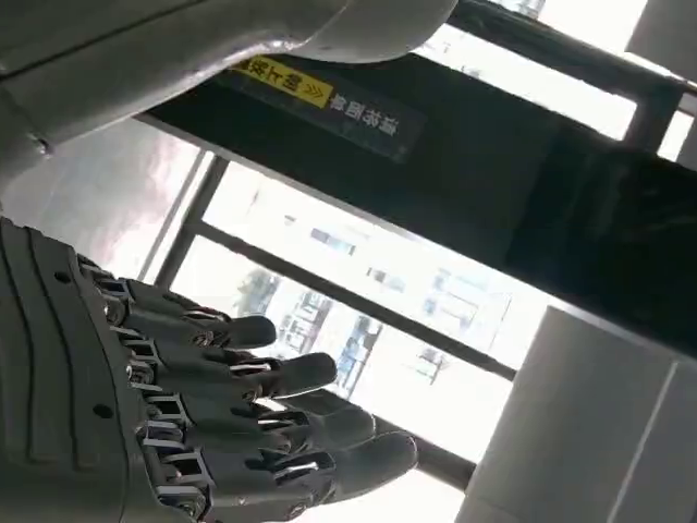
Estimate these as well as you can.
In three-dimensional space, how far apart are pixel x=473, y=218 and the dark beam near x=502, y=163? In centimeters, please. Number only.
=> 5.2
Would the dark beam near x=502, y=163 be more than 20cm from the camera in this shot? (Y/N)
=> Y.
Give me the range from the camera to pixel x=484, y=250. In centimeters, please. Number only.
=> 39.8
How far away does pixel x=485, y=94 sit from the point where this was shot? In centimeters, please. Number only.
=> 40.8
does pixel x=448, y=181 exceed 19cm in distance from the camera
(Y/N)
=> Y.
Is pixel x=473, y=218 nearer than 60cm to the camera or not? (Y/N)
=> Y.
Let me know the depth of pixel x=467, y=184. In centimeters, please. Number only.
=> 40.1
